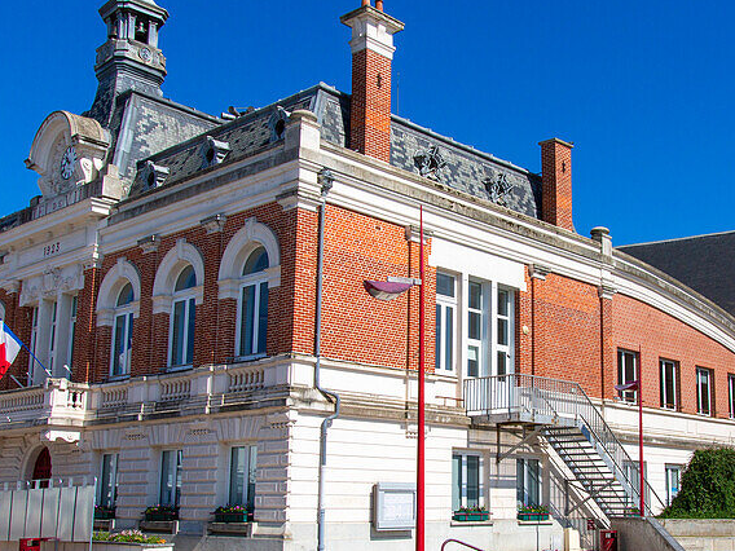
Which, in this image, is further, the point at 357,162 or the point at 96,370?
the point at 96,370

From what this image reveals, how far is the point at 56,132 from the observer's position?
1163 inches

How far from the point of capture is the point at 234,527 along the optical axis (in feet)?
65.2

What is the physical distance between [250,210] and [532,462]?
9.90 meters

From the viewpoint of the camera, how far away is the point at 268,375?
2027 cm

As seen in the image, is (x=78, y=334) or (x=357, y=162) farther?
(x=78, y=334)

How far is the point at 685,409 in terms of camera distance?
29.5 metres

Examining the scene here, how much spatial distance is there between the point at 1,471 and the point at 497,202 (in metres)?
17.2

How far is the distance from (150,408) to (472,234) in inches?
368

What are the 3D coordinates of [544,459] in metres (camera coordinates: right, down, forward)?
(4.79, 5.01, 23.89)

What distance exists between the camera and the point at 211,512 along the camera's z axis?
20.9 meters

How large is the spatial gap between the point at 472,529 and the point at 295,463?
526cm

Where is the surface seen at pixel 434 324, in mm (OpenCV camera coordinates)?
(1698, 1230, 22746)

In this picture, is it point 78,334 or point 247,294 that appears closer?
point 247,294

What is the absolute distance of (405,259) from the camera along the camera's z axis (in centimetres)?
2231

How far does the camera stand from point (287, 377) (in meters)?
19.7

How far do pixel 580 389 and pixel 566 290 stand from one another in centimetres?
304

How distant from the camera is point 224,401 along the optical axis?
69.2ft

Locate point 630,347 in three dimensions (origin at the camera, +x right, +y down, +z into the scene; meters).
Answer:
(8.37, 2.27, 27.91)

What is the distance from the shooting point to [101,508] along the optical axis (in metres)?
24.7

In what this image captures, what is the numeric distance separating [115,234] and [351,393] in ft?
32.3
